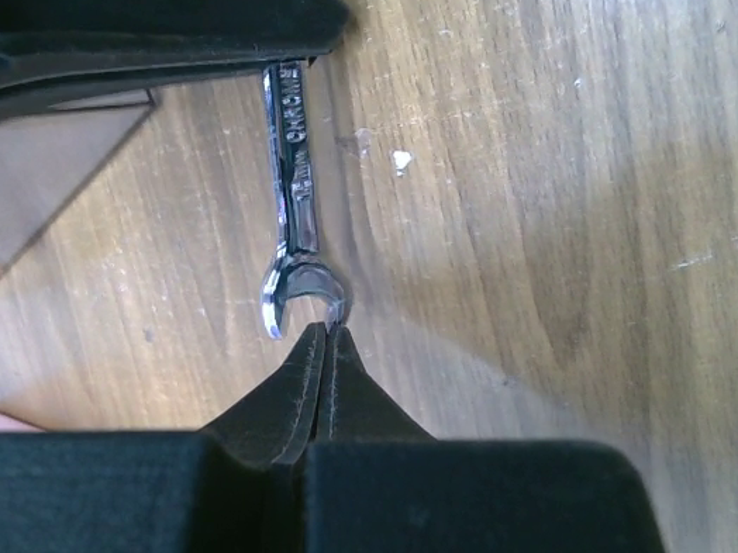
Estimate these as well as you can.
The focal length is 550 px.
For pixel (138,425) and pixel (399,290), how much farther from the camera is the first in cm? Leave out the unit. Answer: 12.9
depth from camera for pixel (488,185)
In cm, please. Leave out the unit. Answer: 13.2
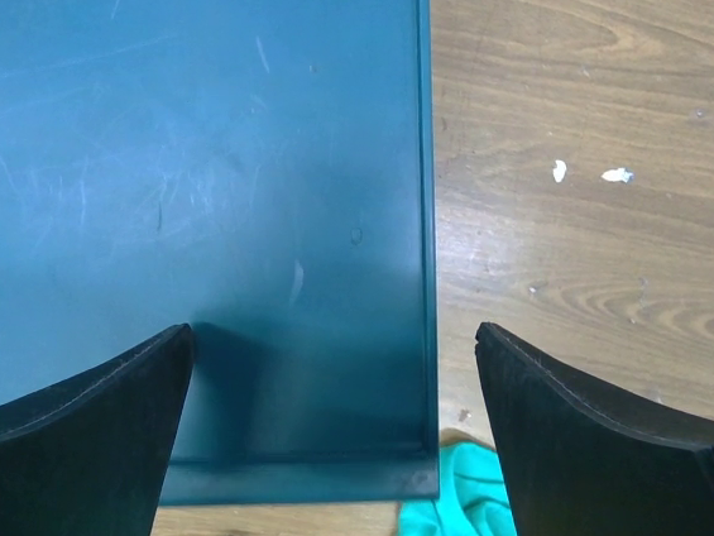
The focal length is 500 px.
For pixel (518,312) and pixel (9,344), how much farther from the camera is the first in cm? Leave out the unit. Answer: 16.1
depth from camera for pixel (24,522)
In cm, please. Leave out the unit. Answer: 7.3
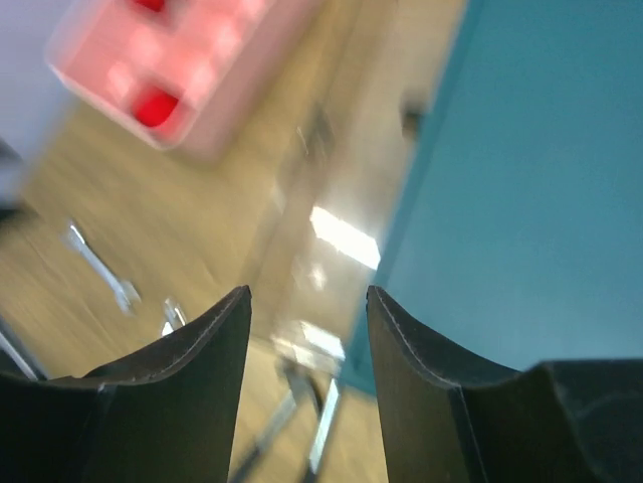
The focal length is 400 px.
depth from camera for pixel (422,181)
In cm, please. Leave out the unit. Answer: 24.9
